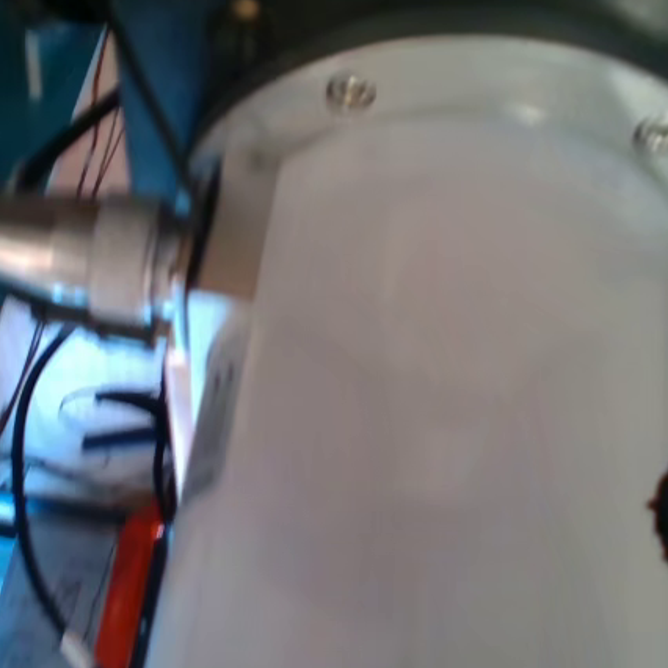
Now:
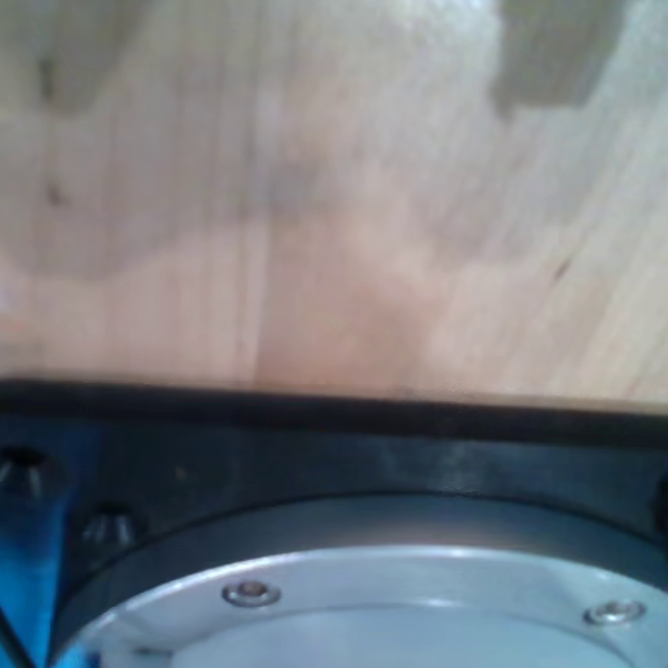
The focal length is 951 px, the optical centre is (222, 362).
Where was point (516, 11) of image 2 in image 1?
out of view
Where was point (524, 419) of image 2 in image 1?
out of view
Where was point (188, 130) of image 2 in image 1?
out of view
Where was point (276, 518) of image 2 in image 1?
[384, 1]
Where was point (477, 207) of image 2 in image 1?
out of view
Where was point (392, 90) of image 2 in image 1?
out of view
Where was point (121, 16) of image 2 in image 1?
out of view
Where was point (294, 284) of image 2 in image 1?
out of view
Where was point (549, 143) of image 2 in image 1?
out of view
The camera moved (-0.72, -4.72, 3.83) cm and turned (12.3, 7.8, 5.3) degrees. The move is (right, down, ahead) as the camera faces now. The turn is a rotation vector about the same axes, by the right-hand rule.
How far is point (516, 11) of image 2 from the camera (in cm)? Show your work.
Match in image 1: out of view, so can't triangulate
Depth by eye ~ 9.3 cm
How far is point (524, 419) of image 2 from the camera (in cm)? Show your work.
Match in image 1: out of view, so can't triangulate
Depth by eye ~ 13.6 cm
